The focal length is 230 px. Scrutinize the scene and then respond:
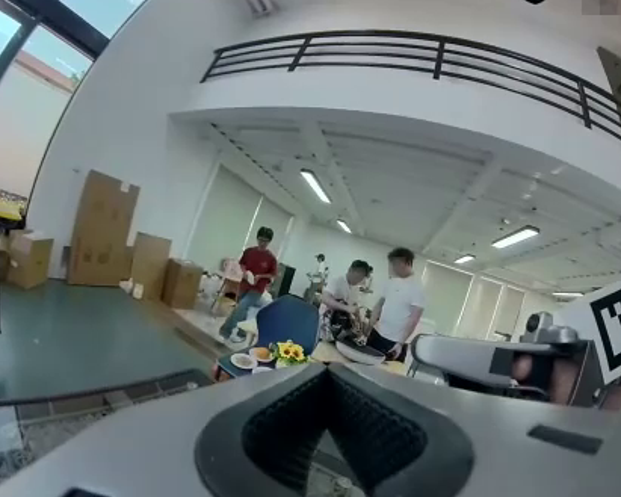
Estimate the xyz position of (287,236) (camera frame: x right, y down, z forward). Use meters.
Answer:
(-0.657, -0.351, 6.560)

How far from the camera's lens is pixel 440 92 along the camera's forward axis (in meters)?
1.467

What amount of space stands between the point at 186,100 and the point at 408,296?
361.0 centimetres

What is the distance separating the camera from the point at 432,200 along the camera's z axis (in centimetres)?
318.7

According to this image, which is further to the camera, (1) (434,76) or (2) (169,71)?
(2) (169,71)

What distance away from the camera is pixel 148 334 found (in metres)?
1.899

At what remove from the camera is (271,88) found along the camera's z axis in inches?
80.91

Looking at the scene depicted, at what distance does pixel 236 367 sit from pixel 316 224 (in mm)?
5932

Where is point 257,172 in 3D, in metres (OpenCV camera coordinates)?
(-1.158, -1.646, 4.802)

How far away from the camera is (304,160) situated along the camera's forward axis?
364.8cm

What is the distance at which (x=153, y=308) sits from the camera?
262.7 cm

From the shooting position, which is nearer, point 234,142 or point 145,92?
point 145,92

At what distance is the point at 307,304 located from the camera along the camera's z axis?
4.864ft

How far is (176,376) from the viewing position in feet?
1.885

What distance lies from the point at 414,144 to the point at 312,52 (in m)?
1.632

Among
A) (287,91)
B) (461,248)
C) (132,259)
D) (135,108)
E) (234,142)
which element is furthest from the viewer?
(461,248)

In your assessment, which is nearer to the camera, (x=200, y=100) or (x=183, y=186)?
(x=200, y=100)

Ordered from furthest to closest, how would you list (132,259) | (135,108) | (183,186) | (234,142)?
(234,142) → (183,186) → (132,259) → (135,108)

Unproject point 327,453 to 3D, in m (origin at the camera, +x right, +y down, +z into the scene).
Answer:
(0.037, 0.541, 0.475)

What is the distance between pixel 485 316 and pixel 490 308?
10.23 inches

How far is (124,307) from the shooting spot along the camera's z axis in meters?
2.139

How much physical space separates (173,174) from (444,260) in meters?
6.758

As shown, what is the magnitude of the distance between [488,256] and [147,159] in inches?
270.85
